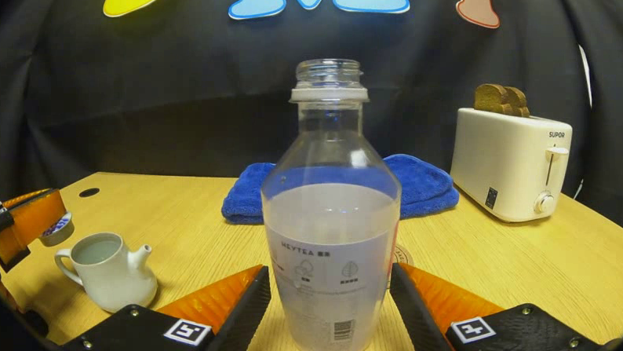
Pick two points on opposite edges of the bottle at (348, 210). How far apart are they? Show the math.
True size ~ 5.3 cm
Opposite edges: (263, 210), (399, 210)
Size in the image = 399 - 263 = 136 px
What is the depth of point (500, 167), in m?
0.290
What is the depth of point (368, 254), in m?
0.089
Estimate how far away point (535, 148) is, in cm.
23.6
